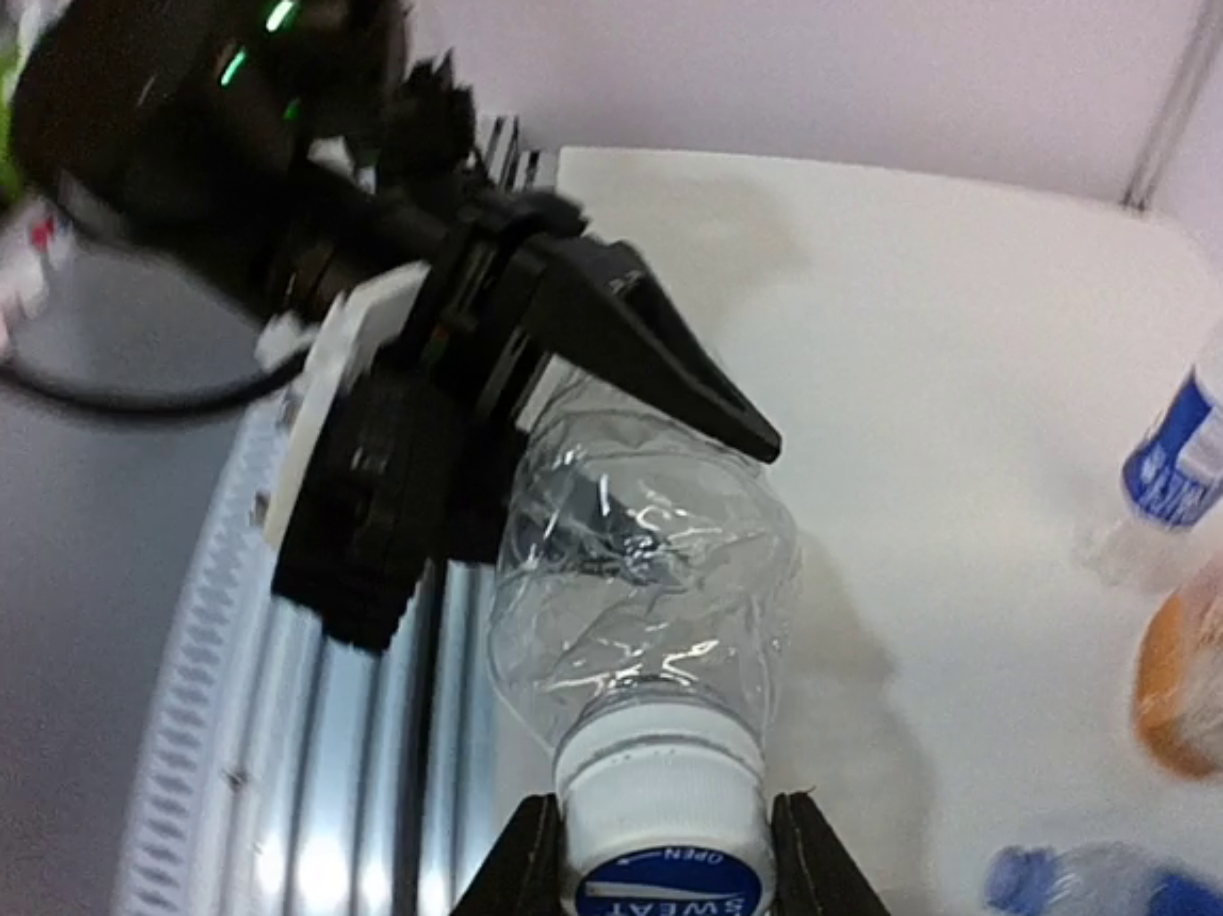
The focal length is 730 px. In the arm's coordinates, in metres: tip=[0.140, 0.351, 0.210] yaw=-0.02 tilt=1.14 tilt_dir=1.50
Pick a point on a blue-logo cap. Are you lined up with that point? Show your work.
Blue-logo cap: at (657, 900)
Spot straight below the gripper: (666, 830)
Gap right in the image ≈ -0.002 m
Gap up in the image ≈ -0.011 m
Image right, in the arm's axes = (cos(yaw), sin(yaw)) = (cos(-0.02), sin(-0.02)) = (1.000, -0.020)
Image up, in the arm's axes = (-sin(yaw), cos(yaw)) = (0.020, 1.000)
Move = gap right × image right + gap up × image up = -0.002 × (1.000, -0.020) + (-0.011) × (0.020, 1.000) = (-0.002, -0.011) m
Goal = tip + move = (0.140, 0.351) + (-0.002, -0.011) = (0.138, 0.340) m
Length of the move = √((-0.002)² + (-0.011)²) = 0.011 m
Lined up (within 0.02 m)? 0.011 < 0.02, so yes
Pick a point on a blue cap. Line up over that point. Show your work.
Blue cap: at (1021, 882)
Spot straight below the gripper: (666, 830)
Gap right in the image ≈ 0.165 m
Gap up in the image ≈ -0.003 m
Image right, in the arm's axes = (cos(yaw), sin(yaw)) = (cos(-0.02), sin(-0.02)) = (1.000, -0.020)
Image up, in the arm's axes = (-sin(yaw), cos(yaw)) = (0.020, 1.000)
Move = gap right × image right + gap up × image up = 0.165 × (1.000, -0.020) + (-0.003) × (0.020, 1.000) = (0.165, -0.006) m
Goal = tip + move = (0.140, 0.351) + (0.165, -0.006) = (0.305, 0.345) m
Length of the move = √(0.165² + (-0.006)²) = 0.165 m
Lined up already (within 0.02 m)? 0.165 ≥ 0.02, so no
